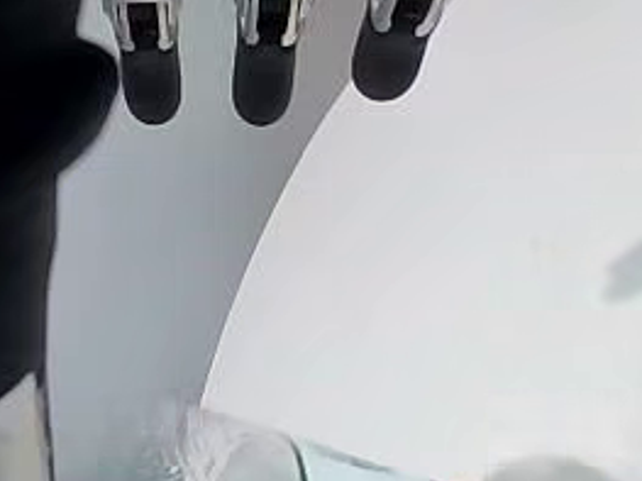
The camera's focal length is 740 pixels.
[request] I need to know which of the spot at (352, 250) and the spot at (413, 1) is farther from the camera.
[reply] spot at (352, 250)
[request] how far away is the spot at (367, 218) from the camera in this shot
In centimetres, please.
[reply] 41.8
[request] Out of the spot at (418, 299) and the spot at (340, 123), which one is the farther away?
[reply] spot at (340, 123)
[request] distance camera the spot at (577, 360)
In centimetres, please.
[reply] 25.5
[request] How far from the spot at (340, 123) is the spot at (352, 250), in centimetres?
[reply] 10.0
[request] Let me know whether the spot at (230, 150) is farther from the camera than 200 centimeters.
[reply] No
[request] Between the spot at (367, 218) and the spot at (230, 150), how far is it, in centimetres?
[reply] 34.3
